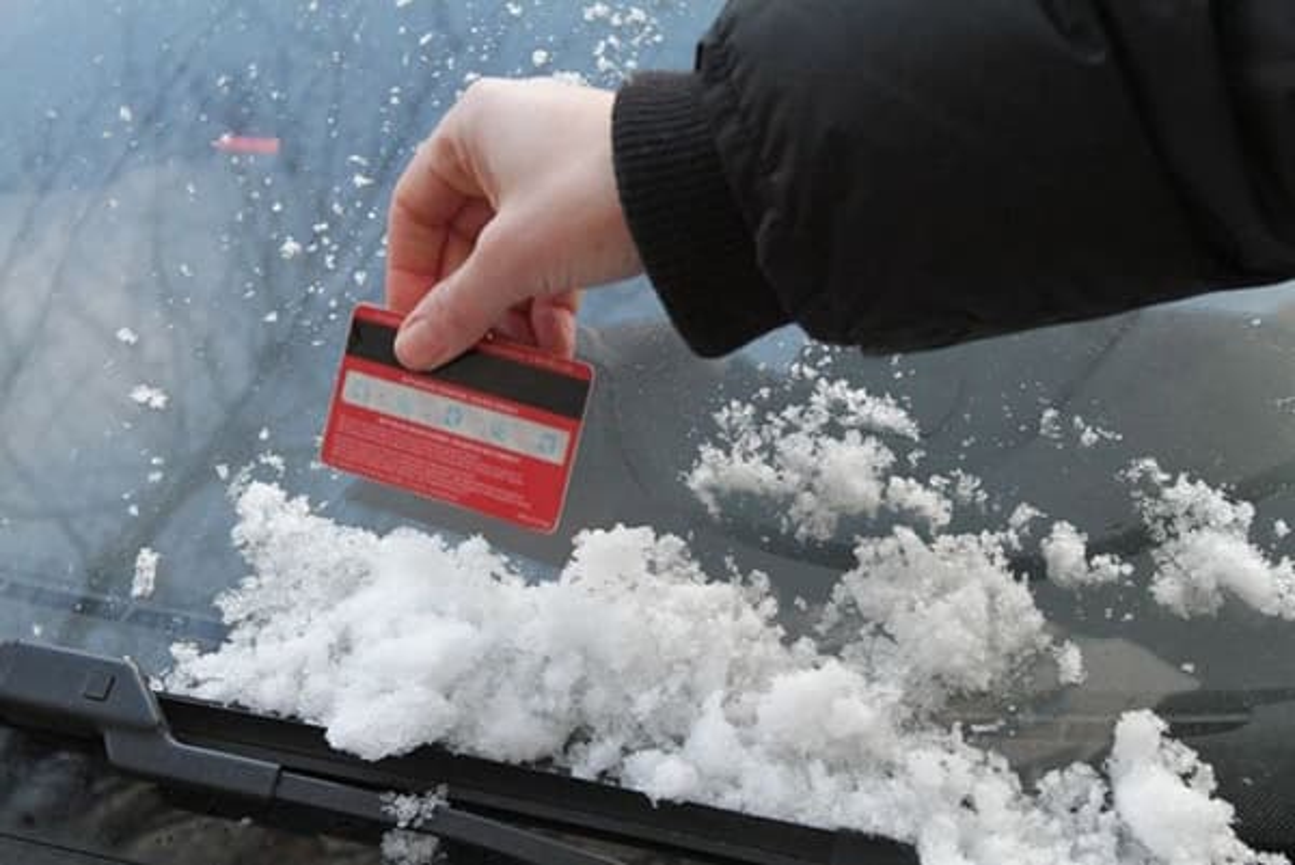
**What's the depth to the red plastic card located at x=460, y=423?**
69.5 cm

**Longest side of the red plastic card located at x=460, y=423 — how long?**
8.5 cm

